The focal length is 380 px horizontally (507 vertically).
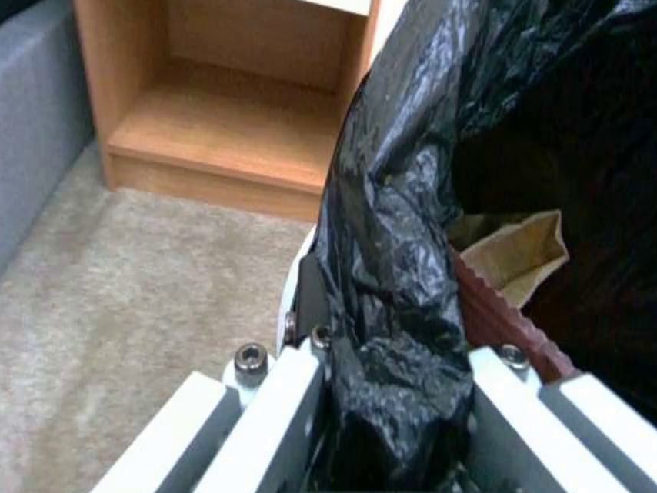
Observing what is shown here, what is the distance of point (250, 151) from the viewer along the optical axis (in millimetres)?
644

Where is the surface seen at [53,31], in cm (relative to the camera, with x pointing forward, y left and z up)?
(53.8, 40.4, 23.7)

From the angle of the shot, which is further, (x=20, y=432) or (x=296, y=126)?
(x=296, y=126)

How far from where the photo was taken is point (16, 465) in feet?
1.18

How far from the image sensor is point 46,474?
1.184ft

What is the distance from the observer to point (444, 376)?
0.08 m

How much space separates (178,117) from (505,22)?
655 mm

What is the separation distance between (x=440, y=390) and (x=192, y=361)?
17.29 inches

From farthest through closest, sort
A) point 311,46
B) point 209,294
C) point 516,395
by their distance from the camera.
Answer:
point 311,46
point 209,294
point 516,395

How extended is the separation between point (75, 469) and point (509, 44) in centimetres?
45.4

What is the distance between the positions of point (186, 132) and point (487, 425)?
652 mm

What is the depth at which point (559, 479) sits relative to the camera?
6.3 centimetres

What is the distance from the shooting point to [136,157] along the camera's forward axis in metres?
0.60

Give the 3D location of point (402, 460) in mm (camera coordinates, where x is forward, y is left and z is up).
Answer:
(76, -15, -32)

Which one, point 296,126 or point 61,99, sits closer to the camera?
point 61,99

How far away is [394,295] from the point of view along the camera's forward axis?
0.289ft

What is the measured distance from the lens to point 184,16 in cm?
78.1
